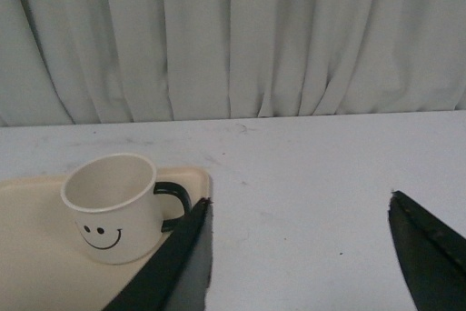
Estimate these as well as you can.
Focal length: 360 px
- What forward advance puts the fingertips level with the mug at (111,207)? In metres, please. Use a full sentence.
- In the gripper's forward direction, the gap from the tips to the mug at (111,207) measures 0.170 m.
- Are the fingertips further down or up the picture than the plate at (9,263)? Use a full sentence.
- The fingertips are further up in the picture.
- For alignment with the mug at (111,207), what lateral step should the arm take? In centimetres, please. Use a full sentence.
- The left/right displacement of the mug at (111,207) relative to the tool tip is 14.1 cm to the left.
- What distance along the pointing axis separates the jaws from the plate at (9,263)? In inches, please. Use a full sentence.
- Moving straight along its axis, the tool tip reaches the level of the plate at (9,263) after 7.2 in.
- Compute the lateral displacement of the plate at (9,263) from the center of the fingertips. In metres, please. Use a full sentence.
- I need to move sideways to line up with the plate at (9,263), and the move is 0.276 m to the left.
